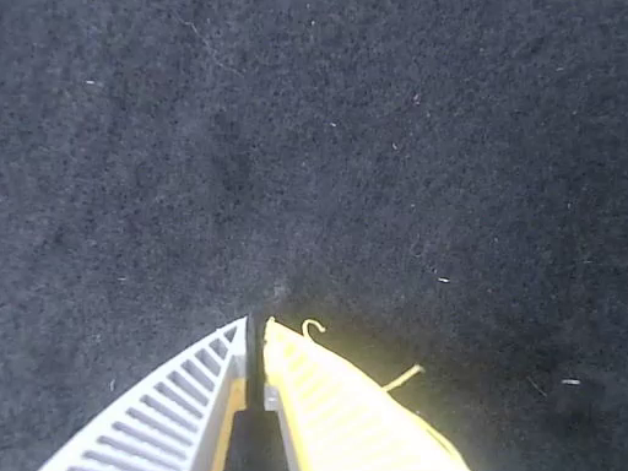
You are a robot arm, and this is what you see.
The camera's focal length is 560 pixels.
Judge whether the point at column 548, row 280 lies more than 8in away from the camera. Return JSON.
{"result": false}

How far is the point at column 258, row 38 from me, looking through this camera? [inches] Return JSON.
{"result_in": 5.4}

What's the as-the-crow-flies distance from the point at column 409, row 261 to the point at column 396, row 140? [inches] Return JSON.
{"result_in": 1.2}

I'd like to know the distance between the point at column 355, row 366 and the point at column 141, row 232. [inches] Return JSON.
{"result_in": 2.3}

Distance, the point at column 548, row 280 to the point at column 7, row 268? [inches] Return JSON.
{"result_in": 5.1}

